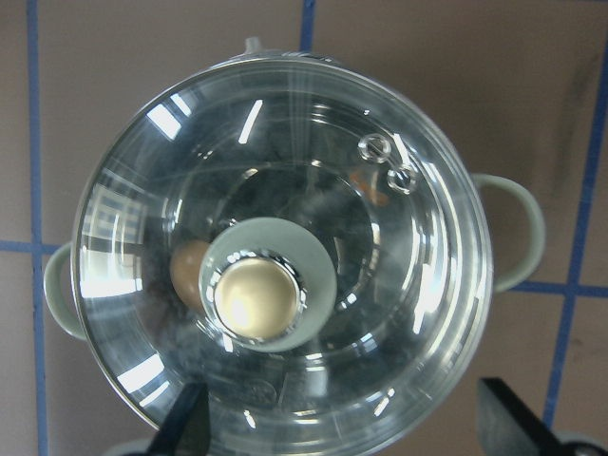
(1) Work out how the tool tip must move in its own frame to touch the pot located at [279, 247]. Use cm.
Solution: 2.5 centimetres to the left, 4.5 centimetres up, 5.4 centimetres forward
